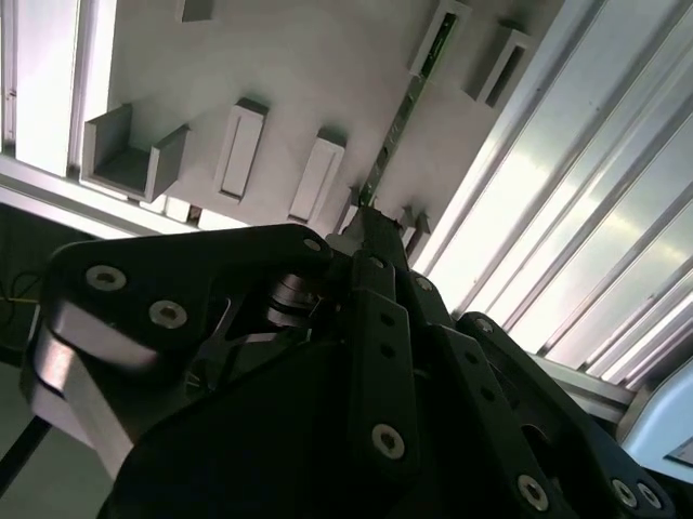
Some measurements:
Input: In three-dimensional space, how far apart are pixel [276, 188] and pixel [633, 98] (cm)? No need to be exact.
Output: 21 cm
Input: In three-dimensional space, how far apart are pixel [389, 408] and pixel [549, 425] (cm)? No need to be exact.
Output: 5 cm
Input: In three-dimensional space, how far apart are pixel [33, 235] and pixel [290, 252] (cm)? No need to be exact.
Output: 147 cm
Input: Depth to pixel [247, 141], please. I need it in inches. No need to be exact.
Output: 9 in
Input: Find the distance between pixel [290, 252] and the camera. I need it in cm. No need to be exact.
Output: 11 cm
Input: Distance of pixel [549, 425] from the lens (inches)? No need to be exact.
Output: 4 in
